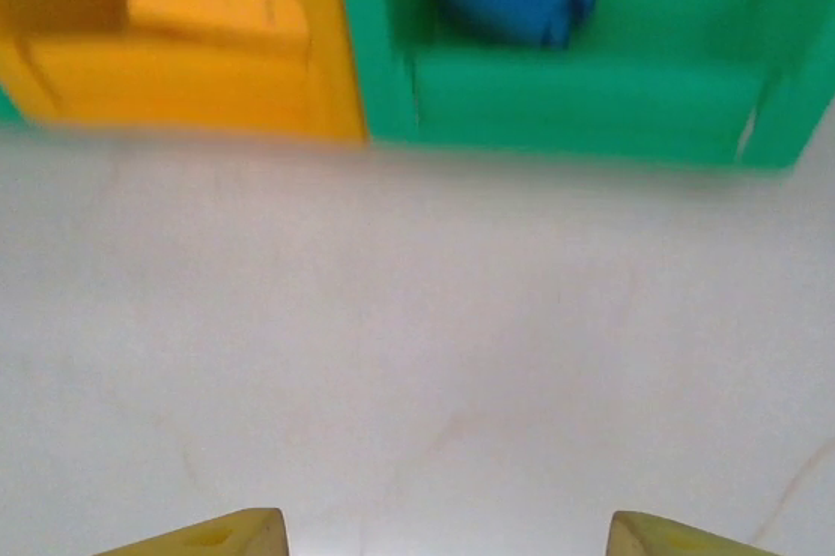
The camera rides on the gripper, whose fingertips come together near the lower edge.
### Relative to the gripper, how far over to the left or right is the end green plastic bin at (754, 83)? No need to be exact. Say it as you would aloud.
three inches right

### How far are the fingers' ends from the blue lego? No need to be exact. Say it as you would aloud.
six inches

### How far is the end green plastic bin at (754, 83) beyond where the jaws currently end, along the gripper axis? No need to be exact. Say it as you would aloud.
four inches

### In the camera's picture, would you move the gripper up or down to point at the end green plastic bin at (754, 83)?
up

